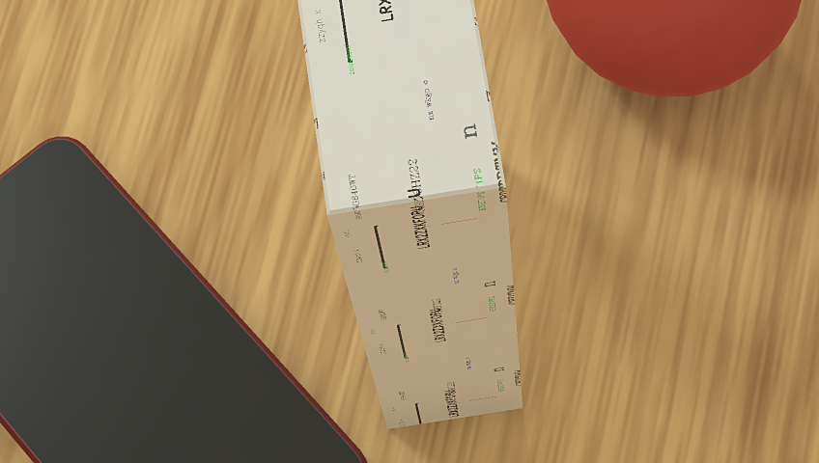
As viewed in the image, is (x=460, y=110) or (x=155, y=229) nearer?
(x=460, y=110)

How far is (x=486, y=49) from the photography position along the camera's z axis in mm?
699

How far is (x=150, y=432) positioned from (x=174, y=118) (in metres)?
0.109

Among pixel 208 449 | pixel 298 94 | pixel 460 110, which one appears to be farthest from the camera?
pixel 298 94

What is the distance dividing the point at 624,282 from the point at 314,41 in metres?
0.190

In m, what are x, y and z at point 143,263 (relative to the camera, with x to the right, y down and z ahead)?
(-0.083, 0.010, 0.671)

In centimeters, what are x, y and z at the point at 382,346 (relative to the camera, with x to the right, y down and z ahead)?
(-0.7, 3.1, 58.3)

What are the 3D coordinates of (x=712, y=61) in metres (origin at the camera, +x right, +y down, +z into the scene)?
(0.090, -0.051, 0.640)

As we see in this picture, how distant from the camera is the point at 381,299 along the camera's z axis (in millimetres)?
549

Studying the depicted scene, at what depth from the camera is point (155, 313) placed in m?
0.665

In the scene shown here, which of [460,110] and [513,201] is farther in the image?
[513,201]

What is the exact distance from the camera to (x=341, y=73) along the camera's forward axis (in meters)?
0.506

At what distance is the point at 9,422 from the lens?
655mm

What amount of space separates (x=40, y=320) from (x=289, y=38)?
0.409 ft

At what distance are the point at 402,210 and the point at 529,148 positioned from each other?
19.3 cm

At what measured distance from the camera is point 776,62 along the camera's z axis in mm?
690

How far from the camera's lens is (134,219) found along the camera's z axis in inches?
26.65

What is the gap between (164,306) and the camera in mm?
665

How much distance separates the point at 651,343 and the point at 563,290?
3.2 cm

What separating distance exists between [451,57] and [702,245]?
18.8cm

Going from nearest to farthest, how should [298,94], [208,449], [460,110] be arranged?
[460,110]
[208,449]
[298,94]

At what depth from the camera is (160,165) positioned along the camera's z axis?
692 millimetres

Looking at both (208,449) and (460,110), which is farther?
(208,449)
